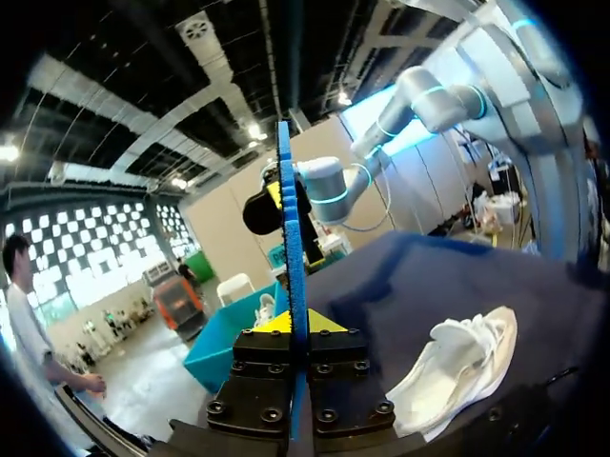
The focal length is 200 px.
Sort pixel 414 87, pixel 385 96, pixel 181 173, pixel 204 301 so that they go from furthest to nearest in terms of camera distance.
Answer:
pixel 181 173 > pixel 204 301 > pixel 385 96 > pixel 414 87

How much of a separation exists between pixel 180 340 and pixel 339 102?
8.73 metres

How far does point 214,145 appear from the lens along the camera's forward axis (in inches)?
258.59

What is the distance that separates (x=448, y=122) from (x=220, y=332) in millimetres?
978

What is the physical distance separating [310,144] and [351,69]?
213.25 inches

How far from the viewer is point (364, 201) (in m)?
2.18

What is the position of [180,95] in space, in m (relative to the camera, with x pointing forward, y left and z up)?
(3.632, 3.221, 3.630)

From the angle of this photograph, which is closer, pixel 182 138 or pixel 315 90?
pixel 182 138

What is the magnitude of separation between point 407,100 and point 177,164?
26.725 ft

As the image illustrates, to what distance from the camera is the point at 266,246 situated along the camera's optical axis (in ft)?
8.35

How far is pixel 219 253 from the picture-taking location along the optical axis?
2.57 m

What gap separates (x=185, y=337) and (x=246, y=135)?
6917 millimetres

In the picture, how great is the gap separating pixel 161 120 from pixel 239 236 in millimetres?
4570

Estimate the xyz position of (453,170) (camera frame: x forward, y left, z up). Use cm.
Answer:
(211.3, -206.8, 86.3)

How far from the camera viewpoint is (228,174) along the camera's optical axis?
751.7 centimetres

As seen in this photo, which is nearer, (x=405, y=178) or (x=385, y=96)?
(x=385, y=96)

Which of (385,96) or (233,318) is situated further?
(385,96)

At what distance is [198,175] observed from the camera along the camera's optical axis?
7.36m

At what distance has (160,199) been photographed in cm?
700.9

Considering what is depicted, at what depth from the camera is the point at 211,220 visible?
8.232ft

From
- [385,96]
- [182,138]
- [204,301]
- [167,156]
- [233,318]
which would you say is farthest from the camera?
[167,156]

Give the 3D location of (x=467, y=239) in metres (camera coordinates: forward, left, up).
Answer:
(1.725, -1.864, -0.068)

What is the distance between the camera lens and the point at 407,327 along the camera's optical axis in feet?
1.25
